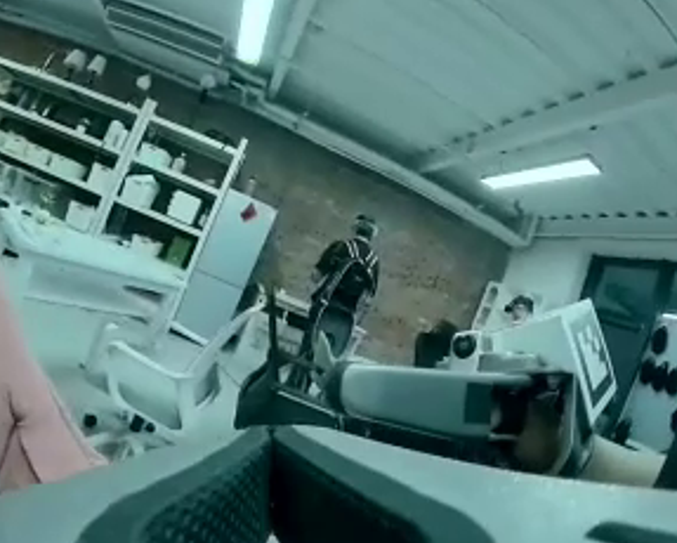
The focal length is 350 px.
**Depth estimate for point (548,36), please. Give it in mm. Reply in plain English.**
Looking through the camera, point (548,36) is about 1888 mm away.

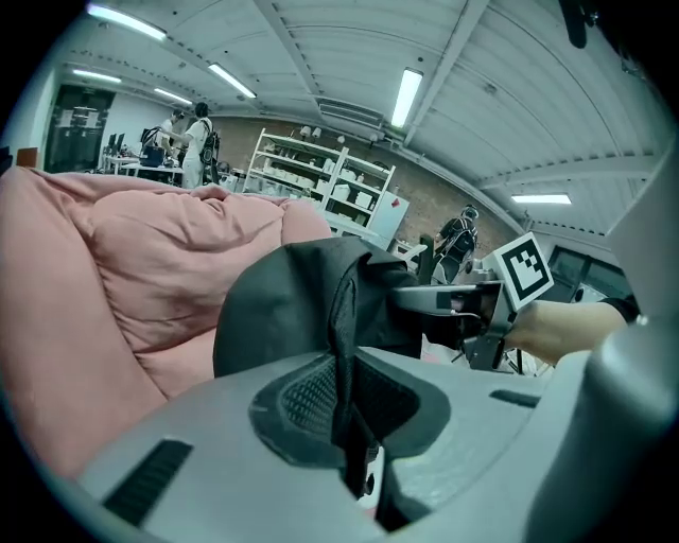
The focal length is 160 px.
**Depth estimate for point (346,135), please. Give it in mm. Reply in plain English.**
Looking through the camera, point (346,135) is about 2974 mm away.

